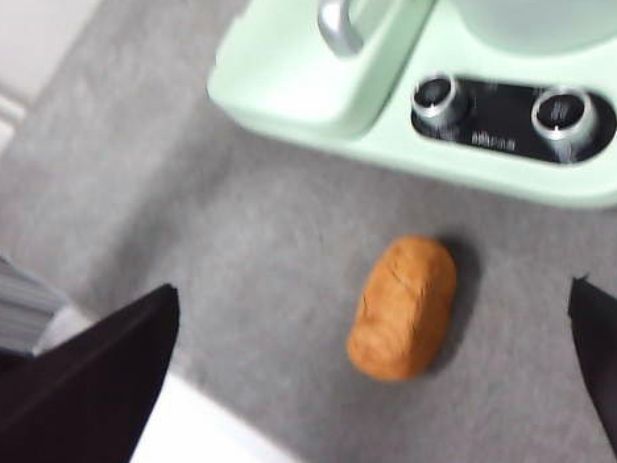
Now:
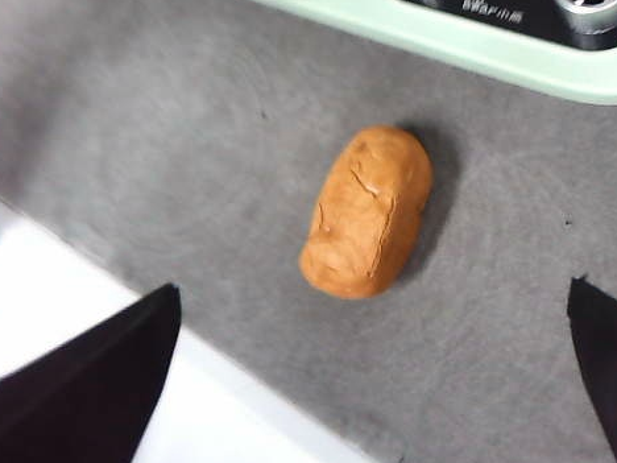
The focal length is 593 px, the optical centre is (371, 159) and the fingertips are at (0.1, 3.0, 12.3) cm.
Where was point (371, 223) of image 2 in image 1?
[405, 309]
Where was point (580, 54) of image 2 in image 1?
[560, 168]
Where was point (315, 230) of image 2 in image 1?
[360, 316]
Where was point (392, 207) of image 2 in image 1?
[421, 296]
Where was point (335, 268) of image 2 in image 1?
[376, 348]
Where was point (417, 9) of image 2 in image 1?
[439, 145]
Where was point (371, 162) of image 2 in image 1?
[404, 261]
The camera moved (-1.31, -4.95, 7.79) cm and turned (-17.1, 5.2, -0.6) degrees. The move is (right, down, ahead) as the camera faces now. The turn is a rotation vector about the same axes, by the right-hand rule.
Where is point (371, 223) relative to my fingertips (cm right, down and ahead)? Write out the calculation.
In image 1: (405, 309)
Lens distortion: small
With the camera's turn undone = (405, 309) rotated by (17.1, -5.2, 0.6) degrees = (350, 129)
Shift in y = 129 - 223 = -94 px
Pixels from centre = 129 - 159 = -30 px
Depth = (focal length * move down - pixels from centre * move ahead) / shift = (593 * (-4.95) - (-30) * 7.79) / (-94) = (-2935.35 - (-233.7)) / (-94) = -2701.65 / (-94) = 28.7 cm
Right of the camera = (x - centre x) * depth / focal length = (371 - 371) * 28.7 / 593 = 0.0 cm
Down from the camera = (y - centre y) * depth / focal length = (223 - 159) * 28.7 / 593 = 3.1 cm
From the fingertips = (right, down, depth) - fingertips = (0.0, 3.1, 28.7) - (0.1, 3.0, 12.3) = (-0.1, 0.1, 16.4) cm
Would the fingertips close on that exact spot? no
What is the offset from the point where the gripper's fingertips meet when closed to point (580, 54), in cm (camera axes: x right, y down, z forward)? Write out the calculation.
In image 1: (560, 168)
Lens distortion: small
With the camera's turn undone = (560, 168) rotated by (17.1, -5.2, 0.6) degrees = (509, -10)
Shift in x = 509 - 580 = -71 px
Pixels from centre = 509 - 371 = 138 px
Depth = (focal length * move right - pixels from centre * move ahead) / shift = (593 * (-1.31) - 138 * 7.79) / (-71) = (-776.83 - 1075.02) / (-71) = -1851.85 / (-71) = 26.1 cm
Right of the camera = (x - centre x) * depth / focal length = (580 - 371) * 26.1 / 593 = 9.2 cm
Down from the camera = (y - centre y) * depth / focal length = (54 - 159) * 26.1 / 593 = -4.6 cm
From the fingertips = (right, down, depth) - fingertips = (9.2, -4.6, 26.1) - (0.1, 3.0, 12.3) = (9.1, -7.6, 13.8) cm
Would the fingertips close on that exact spot? no
